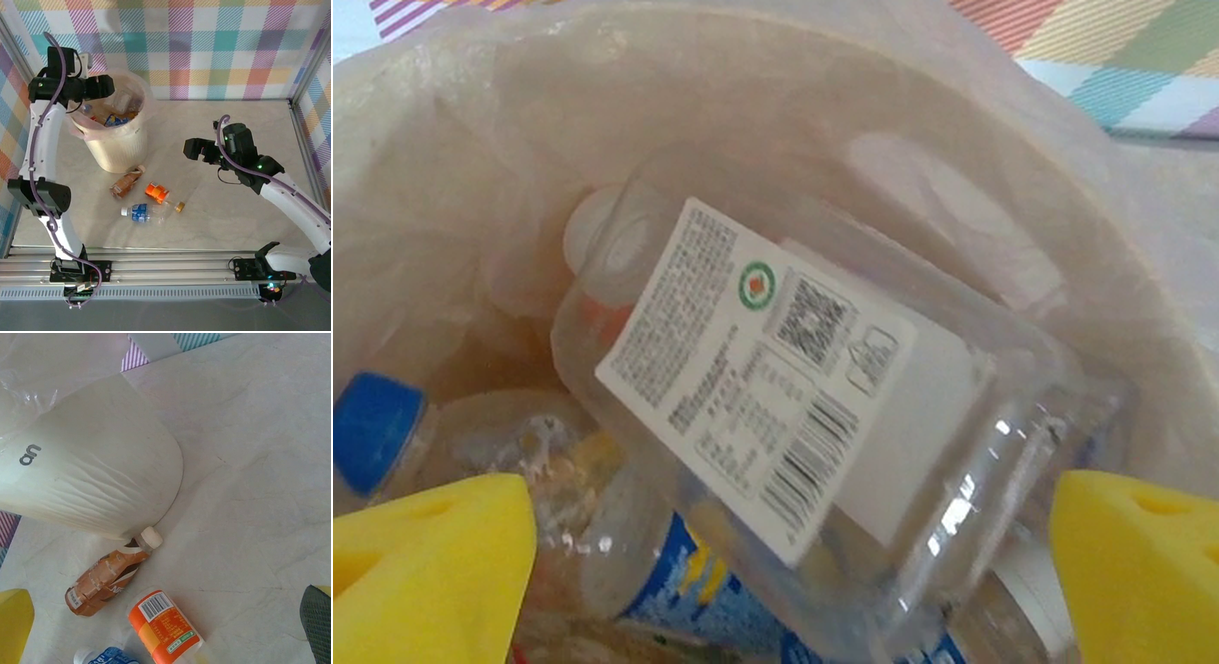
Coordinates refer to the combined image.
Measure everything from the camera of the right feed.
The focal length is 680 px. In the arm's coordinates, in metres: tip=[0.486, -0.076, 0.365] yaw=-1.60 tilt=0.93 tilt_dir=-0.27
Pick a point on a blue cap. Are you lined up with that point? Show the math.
Blue cap: at (368, 432)
Spot straight below the gripper: (657, 540)
Offset right in the picture ~ -0.081 m
Offset up in the picture ~ 0.025 m
Picture right, in the arm's axes = (cos(yaw), sin(yaw)) = (cos(-1.60), sin(-1.60)) = (-0.029, -1.000)
Picture up, in the arm's axes = (-sin(yaw), cos(yaw)) = (1.000, -0.029)
Move = offset right * picture right + offset up * picture up = -0.081 * (-0.029, -1.000) + 0.025 * (1.000, -0.029) = (0.027, 0.080) m
New position = tip + move = (0.486, -0.076) + (0.027, 0.080) = (0.513, 0.004) m
Length of the move = sqrt(0.027**2 + 0.080**2) = 0.084 m
Lined up (within 0.02 m)? 0.084 >= 0.02, so no
